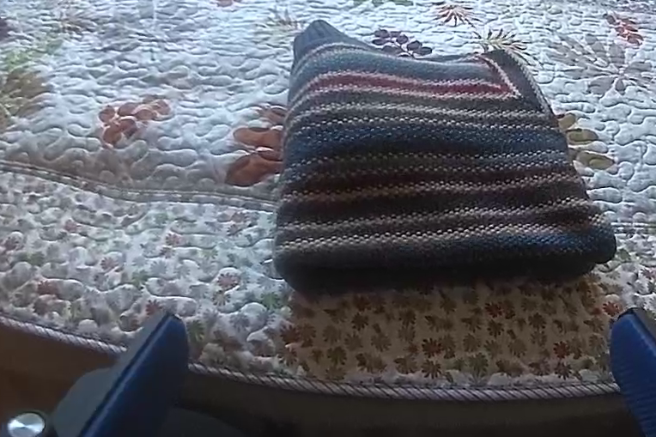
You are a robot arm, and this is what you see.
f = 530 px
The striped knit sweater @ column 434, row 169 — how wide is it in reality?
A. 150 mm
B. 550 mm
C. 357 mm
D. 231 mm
D
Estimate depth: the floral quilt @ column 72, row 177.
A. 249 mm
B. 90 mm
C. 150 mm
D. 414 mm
D
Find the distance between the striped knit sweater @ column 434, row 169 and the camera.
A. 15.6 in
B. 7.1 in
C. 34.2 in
A
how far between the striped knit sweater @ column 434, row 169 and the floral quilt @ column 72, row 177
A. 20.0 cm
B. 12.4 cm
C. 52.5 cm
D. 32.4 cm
D
